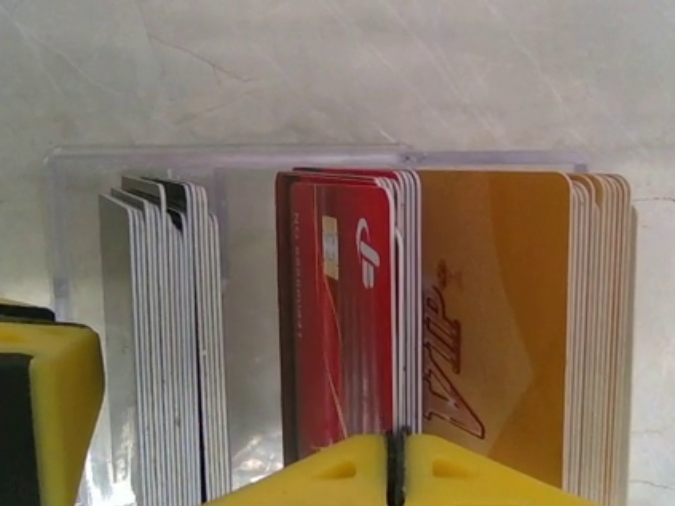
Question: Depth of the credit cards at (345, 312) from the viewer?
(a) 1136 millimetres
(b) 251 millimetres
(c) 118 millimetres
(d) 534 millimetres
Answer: c

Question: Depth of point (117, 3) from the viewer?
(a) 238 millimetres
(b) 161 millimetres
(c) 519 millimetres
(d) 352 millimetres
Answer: b

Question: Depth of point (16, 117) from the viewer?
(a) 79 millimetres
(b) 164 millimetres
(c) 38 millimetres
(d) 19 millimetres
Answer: b

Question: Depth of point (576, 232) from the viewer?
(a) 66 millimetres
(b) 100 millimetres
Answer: b

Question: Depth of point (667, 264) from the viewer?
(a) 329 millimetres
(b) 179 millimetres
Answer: b

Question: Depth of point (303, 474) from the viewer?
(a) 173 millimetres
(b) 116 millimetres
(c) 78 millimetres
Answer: c

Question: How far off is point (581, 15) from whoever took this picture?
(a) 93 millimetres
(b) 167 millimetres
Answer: b

